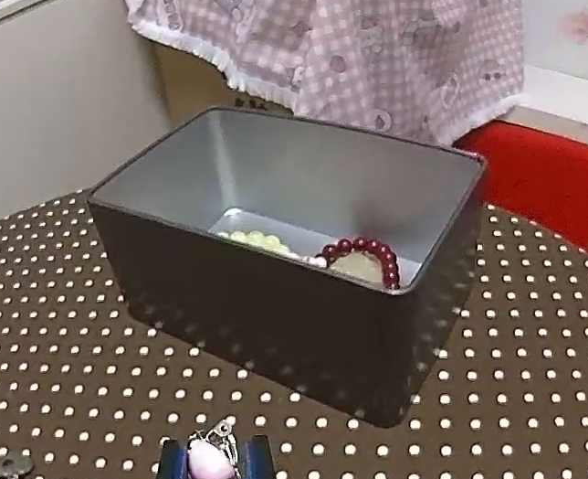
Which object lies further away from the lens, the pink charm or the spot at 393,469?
The spot at 393,469
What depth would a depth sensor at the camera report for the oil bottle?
There isn't an oil bottle in this view.
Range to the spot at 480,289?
About 0.263 m
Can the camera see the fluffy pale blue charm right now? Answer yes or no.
No
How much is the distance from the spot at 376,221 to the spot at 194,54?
About 0.781 m
